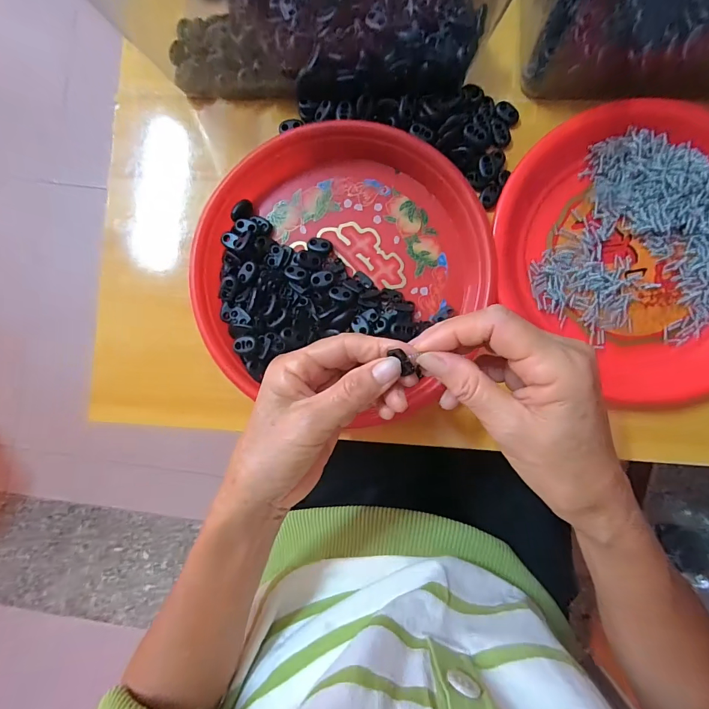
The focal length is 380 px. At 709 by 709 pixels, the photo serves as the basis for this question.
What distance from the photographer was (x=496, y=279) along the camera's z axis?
302 millimetres

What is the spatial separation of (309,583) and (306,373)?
0.631ft

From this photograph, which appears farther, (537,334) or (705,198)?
(705,198)

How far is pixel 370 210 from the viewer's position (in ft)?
1.086

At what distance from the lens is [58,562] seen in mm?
867

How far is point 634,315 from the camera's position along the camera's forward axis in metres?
0.317

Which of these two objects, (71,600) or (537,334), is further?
(71,600)

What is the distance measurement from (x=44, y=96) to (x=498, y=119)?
217.3cm

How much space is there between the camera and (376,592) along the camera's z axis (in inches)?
11.33

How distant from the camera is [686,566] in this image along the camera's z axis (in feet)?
2.255

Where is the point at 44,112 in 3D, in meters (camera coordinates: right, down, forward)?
(-1.334, -1.040, 1.652)

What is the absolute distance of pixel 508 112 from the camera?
0.326 meters

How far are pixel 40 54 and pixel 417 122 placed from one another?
2.216 metres

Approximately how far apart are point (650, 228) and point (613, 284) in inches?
2.09

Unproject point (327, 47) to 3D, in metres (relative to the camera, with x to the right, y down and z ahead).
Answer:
(-0.020, -0.236, 0.295)

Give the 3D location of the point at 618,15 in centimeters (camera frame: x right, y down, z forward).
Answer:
(19.7, -25.2, 28.6)

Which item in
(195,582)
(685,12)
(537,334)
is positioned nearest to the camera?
(537,334)

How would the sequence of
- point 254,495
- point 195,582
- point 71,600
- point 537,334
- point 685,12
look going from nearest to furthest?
point 537,334, point 254,495, point 195,582, point 685,12, point 71,600

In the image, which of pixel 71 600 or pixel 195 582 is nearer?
pixel 195 582

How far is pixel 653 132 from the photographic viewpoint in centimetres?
30.8

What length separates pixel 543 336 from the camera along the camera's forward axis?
0.185m

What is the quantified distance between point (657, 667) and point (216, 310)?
389 mm

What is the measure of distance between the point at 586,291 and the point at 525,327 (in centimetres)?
17.4
